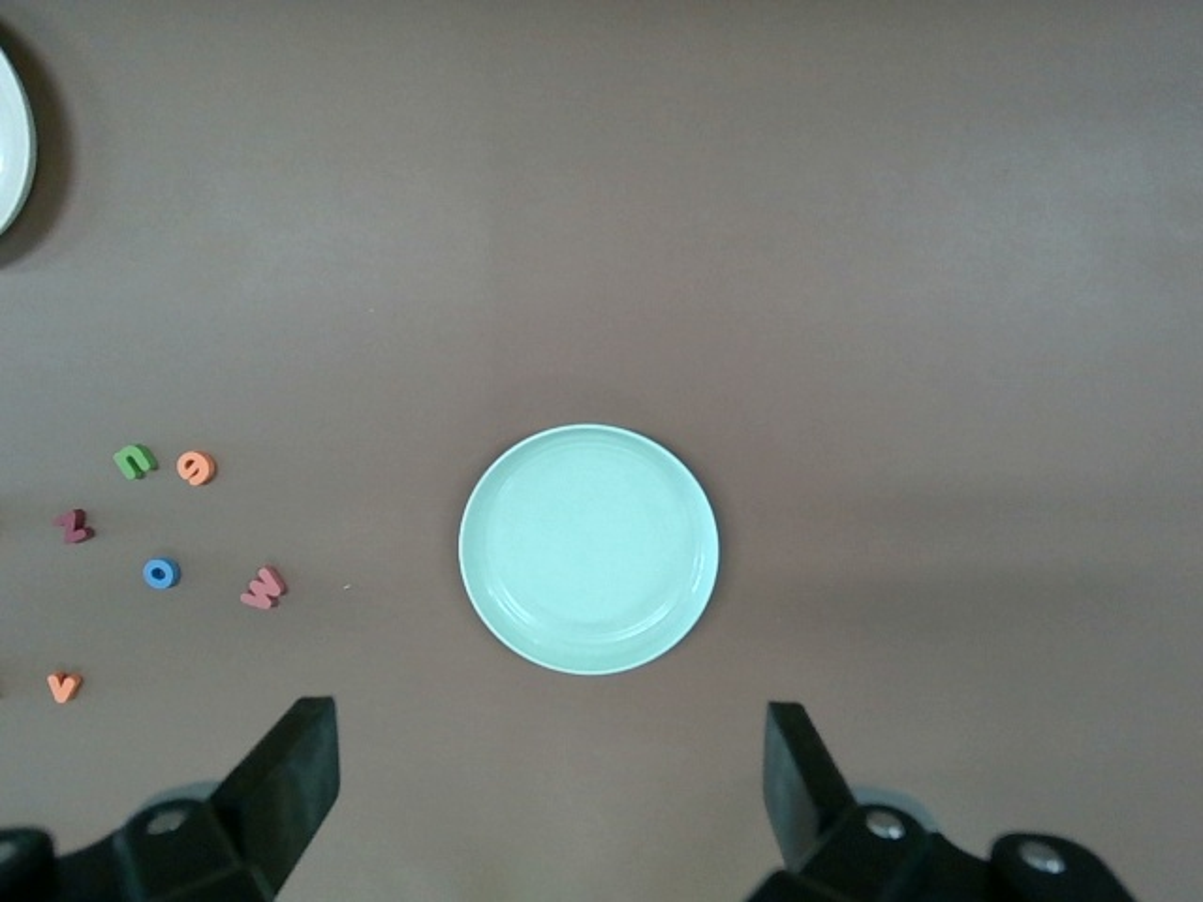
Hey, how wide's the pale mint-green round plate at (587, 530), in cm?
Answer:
The pale mint-green round plate at (587, 530) is roughly 19.9cm across.
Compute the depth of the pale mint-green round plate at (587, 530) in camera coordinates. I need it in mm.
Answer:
From where the picture was taken, the pale mint-green round plate at (587, 530) is about 572mm away.
